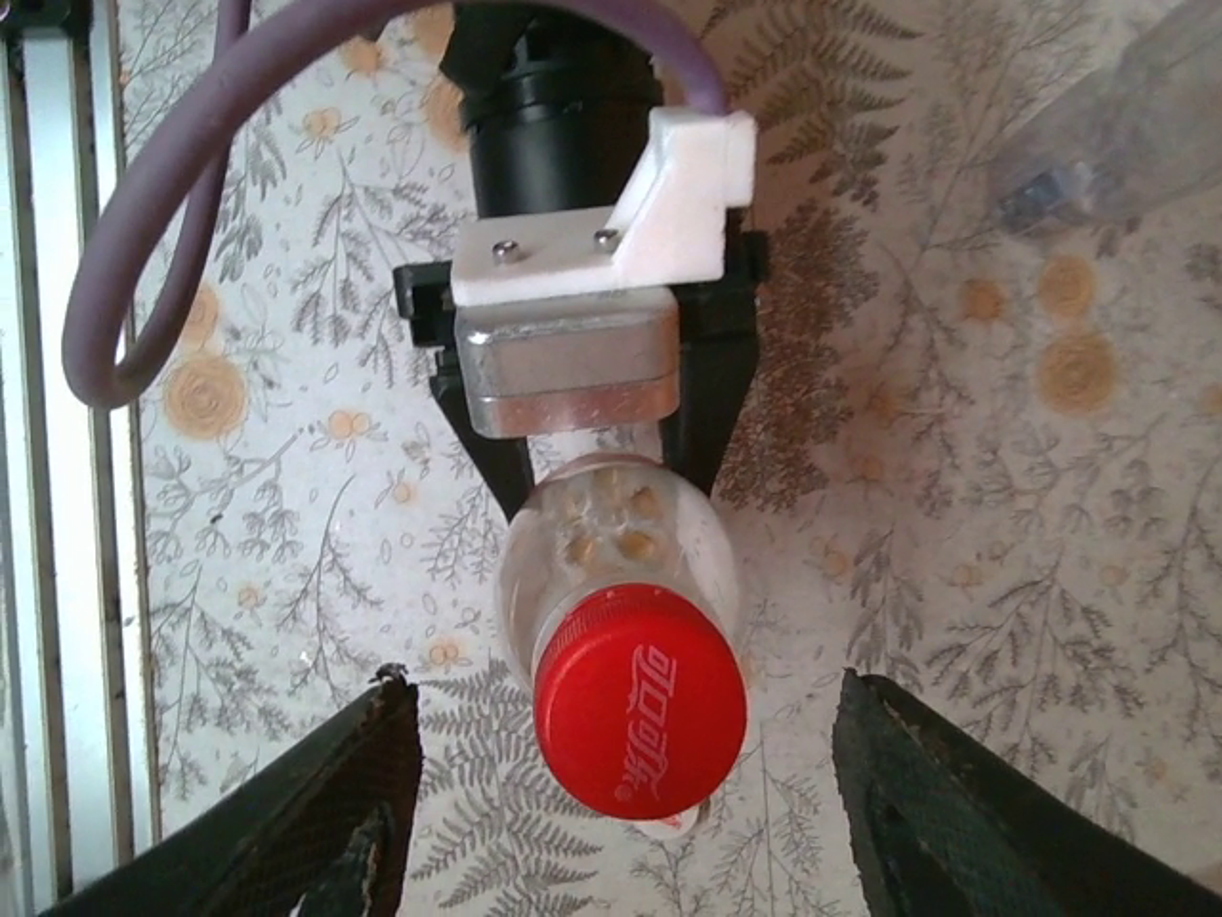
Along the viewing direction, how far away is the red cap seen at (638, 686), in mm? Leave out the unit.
105

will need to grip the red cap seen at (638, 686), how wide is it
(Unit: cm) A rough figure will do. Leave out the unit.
3

